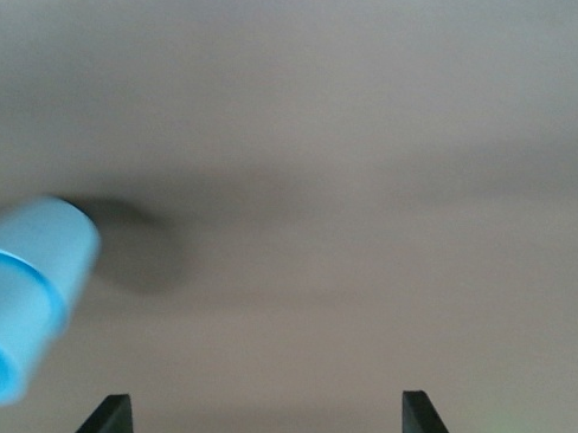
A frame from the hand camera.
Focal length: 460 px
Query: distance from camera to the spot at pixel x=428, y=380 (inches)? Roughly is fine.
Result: Approx. 16 inches
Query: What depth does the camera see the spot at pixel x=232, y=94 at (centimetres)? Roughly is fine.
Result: Approx. 29 centimetres
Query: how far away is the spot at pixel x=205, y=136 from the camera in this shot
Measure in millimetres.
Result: Approx. 307 millimetres
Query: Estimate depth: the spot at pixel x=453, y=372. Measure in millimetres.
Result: Approx. 409 millimetres
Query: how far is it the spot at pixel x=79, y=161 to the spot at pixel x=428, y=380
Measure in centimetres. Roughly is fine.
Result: Approx. 35 centimetres
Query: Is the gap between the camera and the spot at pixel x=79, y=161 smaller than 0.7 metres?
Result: Yes
